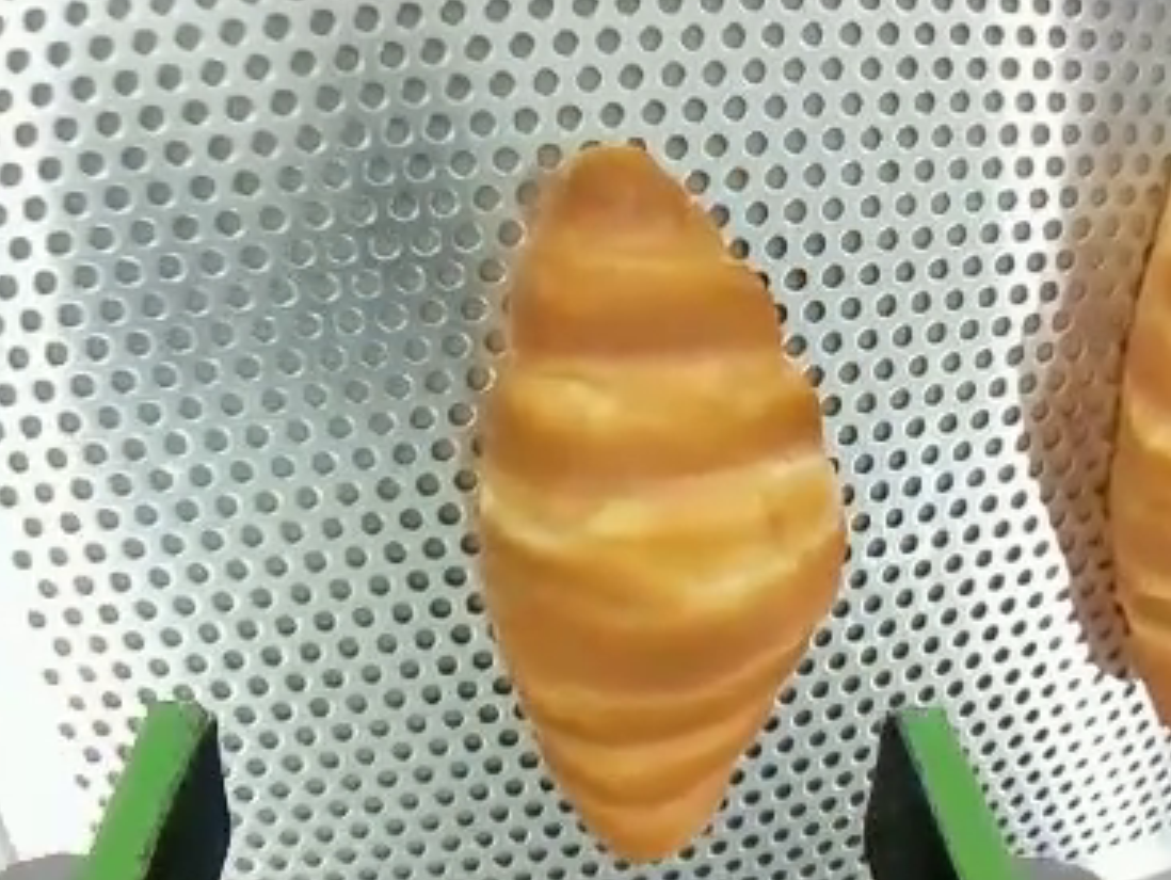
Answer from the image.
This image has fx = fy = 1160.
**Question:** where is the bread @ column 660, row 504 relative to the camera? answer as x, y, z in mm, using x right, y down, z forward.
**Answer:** [19, 16, 187]

